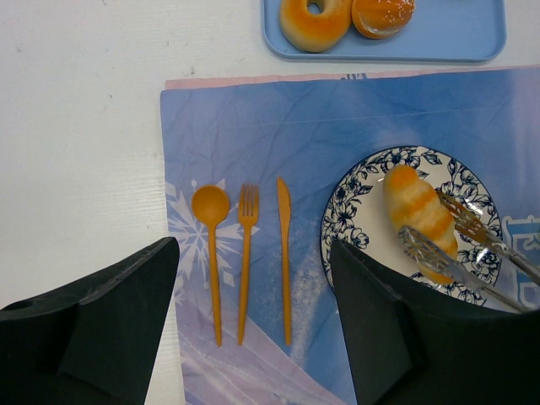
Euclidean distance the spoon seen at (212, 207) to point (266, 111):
12.7 cm.
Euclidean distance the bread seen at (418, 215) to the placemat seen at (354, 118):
13.5 cm.
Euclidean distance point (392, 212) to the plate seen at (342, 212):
5.4 cm.
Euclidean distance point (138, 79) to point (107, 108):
4.8 cm.
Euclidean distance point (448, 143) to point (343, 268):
34.6 cm.
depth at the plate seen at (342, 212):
37.2 cm.
